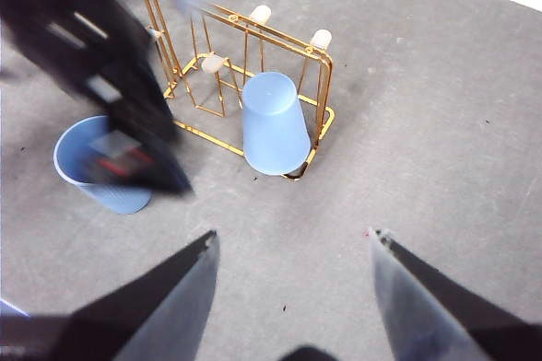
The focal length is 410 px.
- would the gripper's fingertips end up beyond the rack seen at [261, 13] after going 300 millimeters forward? Answer yes or no.
- no
- one word, left or right: which side of the upright cup seen at [115, 197] is the rack seen at [261, 13] on in the picture?
- right
- Quick one: in the image, is the upright cup seen at [115, 197] right of the racked cup seen at [273, 126] or left of it?
- left
- On screen, relative to the rack seen at [261, 13], is the upright cup seen at [115, 197] up or down?
- down
